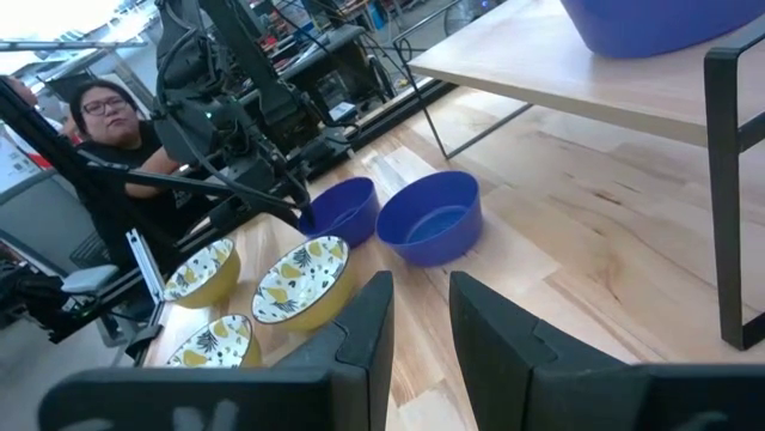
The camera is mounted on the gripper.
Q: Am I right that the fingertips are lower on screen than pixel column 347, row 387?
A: No.
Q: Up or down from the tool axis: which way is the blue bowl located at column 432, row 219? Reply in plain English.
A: Shift down.
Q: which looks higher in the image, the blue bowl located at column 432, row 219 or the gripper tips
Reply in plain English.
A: In the image, the blue bowl located at column 432, row 219 appears higher than the gripper tips.
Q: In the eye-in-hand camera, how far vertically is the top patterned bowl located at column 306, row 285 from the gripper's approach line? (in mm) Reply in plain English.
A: Approximately 180 mm down.
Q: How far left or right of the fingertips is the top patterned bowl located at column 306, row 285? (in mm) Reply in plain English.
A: 103 mm left, approximately.
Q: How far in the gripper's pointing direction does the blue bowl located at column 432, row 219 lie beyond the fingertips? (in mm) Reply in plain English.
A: That'd be 345 mm.
